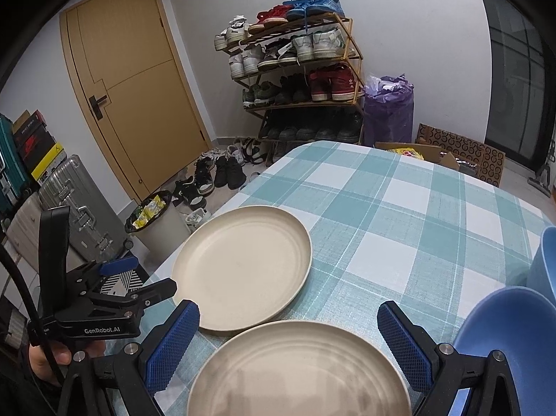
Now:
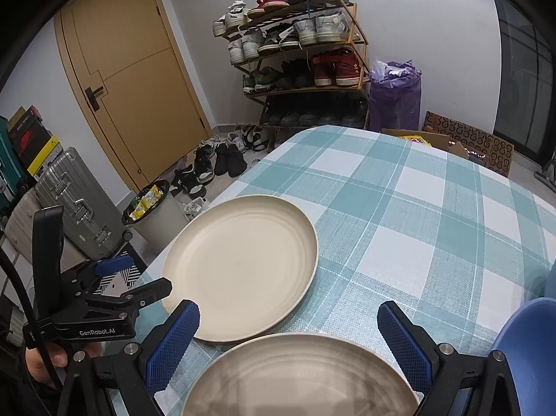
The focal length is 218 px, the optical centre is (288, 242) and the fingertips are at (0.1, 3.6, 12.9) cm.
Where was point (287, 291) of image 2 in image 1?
[283, 288]
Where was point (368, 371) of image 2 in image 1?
[361, 358]
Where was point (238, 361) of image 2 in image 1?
[240, 349]
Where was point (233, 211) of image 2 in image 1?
[236, 220]
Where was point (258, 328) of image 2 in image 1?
[257, 319]
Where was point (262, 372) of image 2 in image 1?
[262, 358]
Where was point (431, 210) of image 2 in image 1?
[415, 217]
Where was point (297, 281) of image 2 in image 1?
[293, 280]
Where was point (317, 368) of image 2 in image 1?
[313, 354]
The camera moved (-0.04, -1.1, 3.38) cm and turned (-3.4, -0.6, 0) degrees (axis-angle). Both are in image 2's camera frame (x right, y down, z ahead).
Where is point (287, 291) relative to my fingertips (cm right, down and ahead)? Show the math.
Match in image 1: (283, 288)
Lens distortion: small
Without the rotation = (283, 288) rotated by (3.4, 0.6, 0) degrees = (285, 275)
Disparity in y = 275 - 291 = -16 px
Pixels from centre = 275 - 242 = 33 px
Depth = (focal length × move down - pixels from centre × move ahead) / disparity = (218 × (-1.1) - 33 × 3.38) / (-16) = (-239.8 - 111.54) / (-16) = -351.34 / (-16) = 22.0 cm
Right of the camera = (x - centre x) × depth / focal length = (287 - 288) × 22.0 / 218 = -0.1 cm
Down from the camera = (y - centre y) × depth / focal length = (291 - 242) × 22.0 / 218 = 4.9 cm
Offset = (right, down, depth) - fingertips = (-0.1, 4.9, 22.0) - (0.1, 3.6, 12.9) = (-0.2, 1.3, 9.1) cm
Between the fingers? no
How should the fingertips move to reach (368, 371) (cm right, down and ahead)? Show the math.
Match in image 1: (361, 358)
Lens distortion: too large to triangulate
Depth ≈ 14.2 cm
Right of the camera ≈ 6.3 cm
Down from the camera ≈ 10.3 cm
Offset = (right, down, depth) - fingertips = (6.3, 10.3, 14.2) - (0.1, 3.6, 12.9) = (6.2, 6.7, 1.3) cm
Between the fingers? no
